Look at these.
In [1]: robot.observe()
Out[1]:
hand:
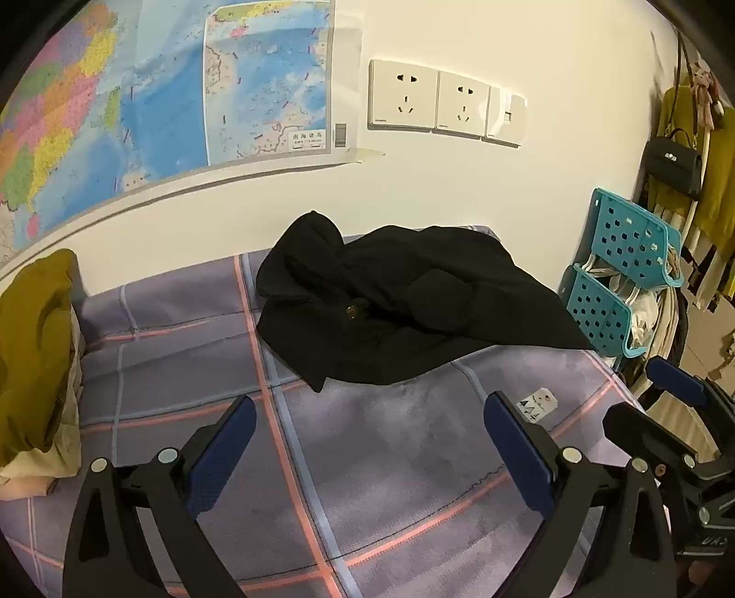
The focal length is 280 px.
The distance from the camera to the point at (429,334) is 14.4 centimeters.
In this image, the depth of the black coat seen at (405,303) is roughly 14.0 centimeters.
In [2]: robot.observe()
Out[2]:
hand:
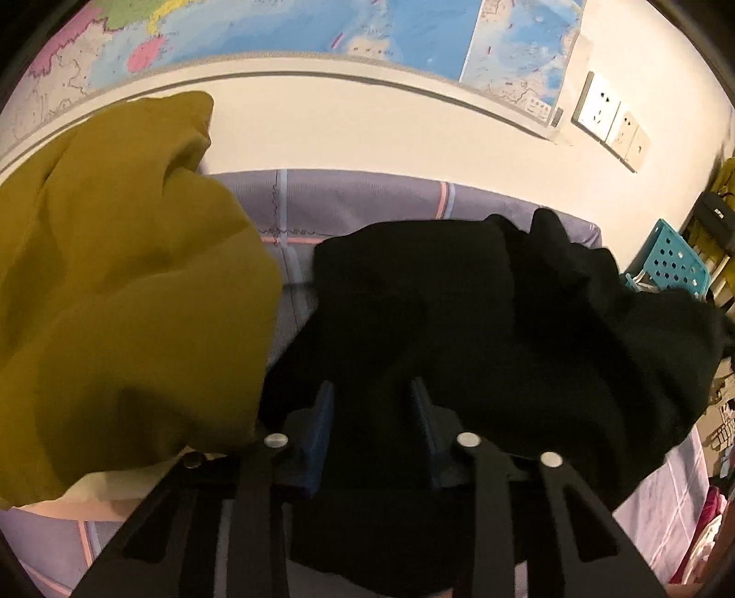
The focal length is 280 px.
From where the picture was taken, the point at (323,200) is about 23.9 centimeters away.
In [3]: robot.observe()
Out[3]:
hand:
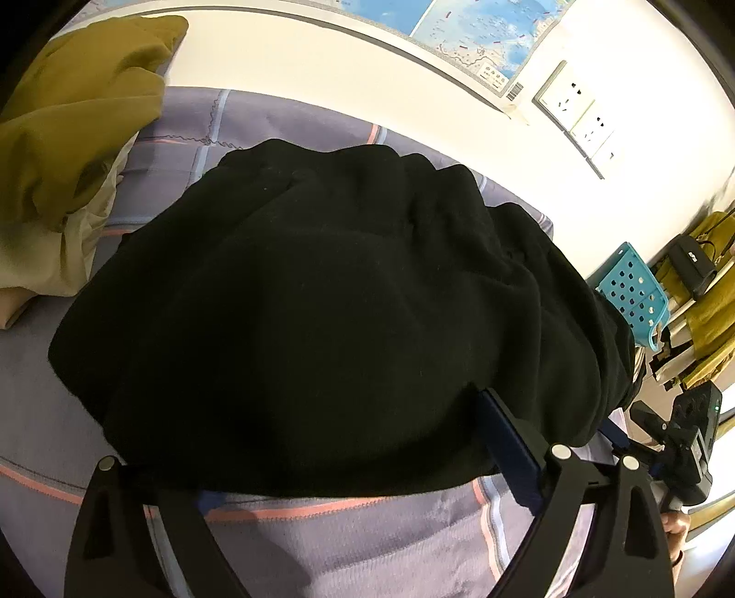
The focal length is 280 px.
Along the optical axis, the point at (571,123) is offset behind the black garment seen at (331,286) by 15.5 centimeters.
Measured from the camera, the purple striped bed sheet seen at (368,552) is 9.0 centimeters away.
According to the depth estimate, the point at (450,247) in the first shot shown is 17.9 centimeters from the camera.
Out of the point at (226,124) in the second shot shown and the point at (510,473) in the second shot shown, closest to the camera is the point at (510,473) in the second shot shown.
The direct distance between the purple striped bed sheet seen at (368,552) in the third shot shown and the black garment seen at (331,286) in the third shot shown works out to 11.3 centimeters.
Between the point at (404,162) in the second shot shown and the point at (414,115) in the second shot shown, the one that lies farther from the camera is the point at (404,162) in the second shot shown.
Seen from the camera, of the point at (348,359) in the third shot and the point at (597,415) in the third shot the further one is the point at (597,415) in the third shot.
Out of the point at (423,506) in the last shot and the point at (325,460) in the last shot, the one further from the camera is the point at (423,506) in the last shot.
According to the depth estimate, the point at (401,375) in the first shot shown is 13.4 centimeters from the camera.
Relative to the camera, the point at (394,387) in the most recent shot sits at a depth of 9.6 centimeters.
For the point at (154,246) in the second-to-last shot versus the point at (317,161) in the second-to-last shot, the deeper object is the point at (317,161) in the second-to-last shot.
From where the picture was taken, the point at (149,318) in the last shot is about 8.7 centimeters away.
